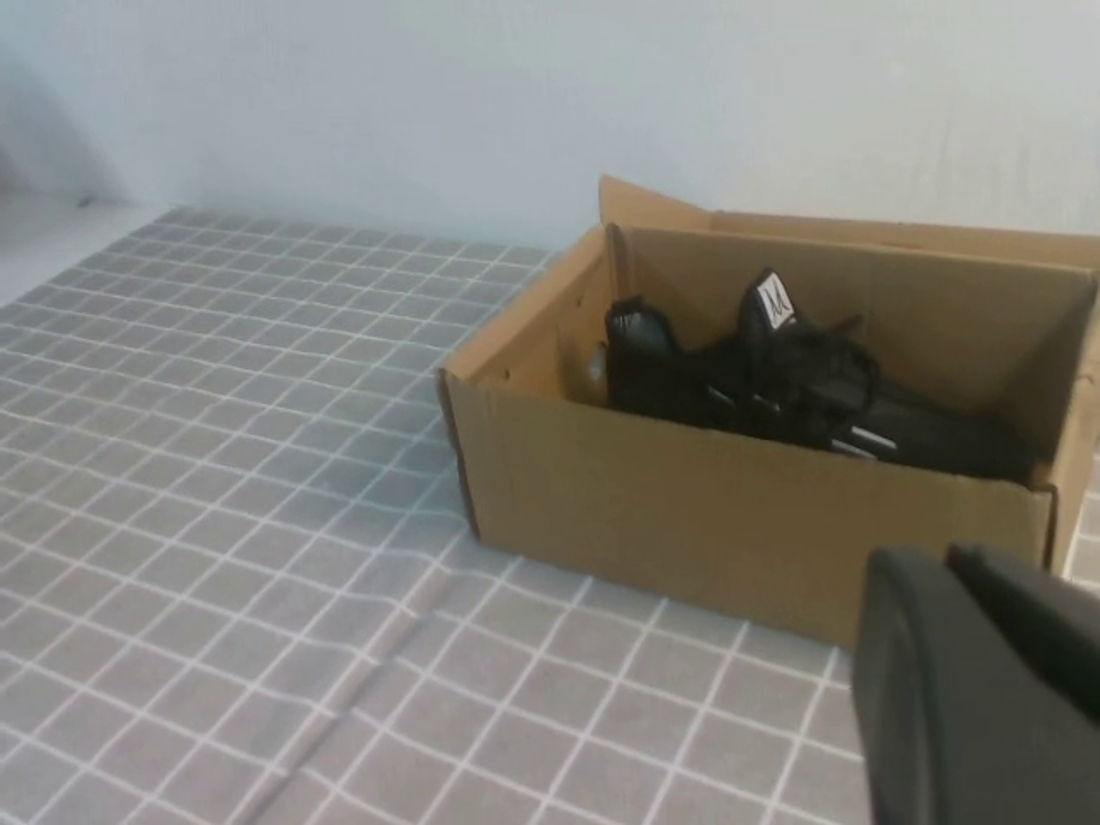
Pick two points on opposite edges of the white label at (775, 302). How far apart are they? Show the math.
Real size ~ 2.9 cm
Edges: (765, 279), (784, 321)
Size in pixels = sqrt((784 - 765)**2 + (321 - 279)**2) = 46 px
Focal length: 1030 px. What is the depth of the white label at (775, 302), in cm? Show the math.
Distance from the camera = focal length * real size / size in pixels = 1030 * 2.9 / 46 = 64.9 cm
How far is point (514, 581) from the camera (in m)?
0.621
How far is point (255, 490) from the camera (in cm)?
74.0
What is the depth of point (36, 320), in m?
1.035
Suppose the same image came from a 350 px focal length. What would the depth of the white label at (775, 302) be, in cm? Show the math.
Distance from the camera = focal length * real size / size in pixels = 350 * 2.9 / 46 = 22.1 cm
